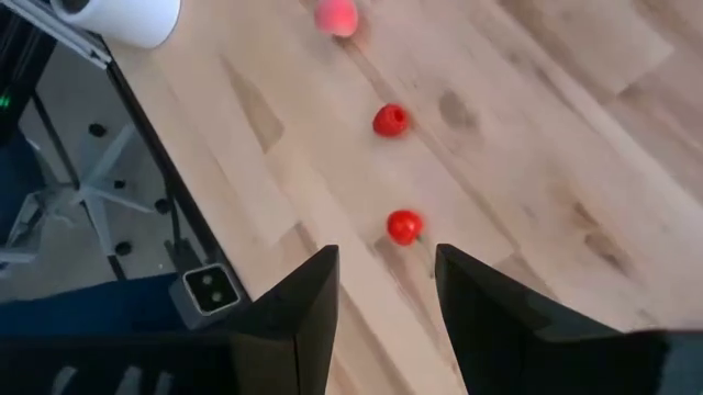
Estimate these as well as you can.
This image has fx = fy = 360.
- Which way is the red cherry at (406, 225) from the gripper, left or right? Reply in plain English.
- Looks like right.
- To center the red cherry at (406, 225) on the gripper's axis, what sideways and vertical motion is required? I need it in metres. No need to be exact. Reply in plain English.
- Go 0.02 m right and 0.05 m down.
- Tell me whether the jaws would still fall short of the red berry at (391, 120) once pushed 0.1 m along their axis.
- yes
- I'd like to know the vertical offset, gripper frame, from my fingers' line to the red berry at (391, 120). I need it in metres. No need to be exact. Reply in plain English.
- 0.02 m up in the wrist view.
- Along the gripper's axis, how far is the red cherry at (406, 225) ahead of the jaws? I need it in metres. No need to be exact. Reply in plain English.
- Looks like 0.13 m.
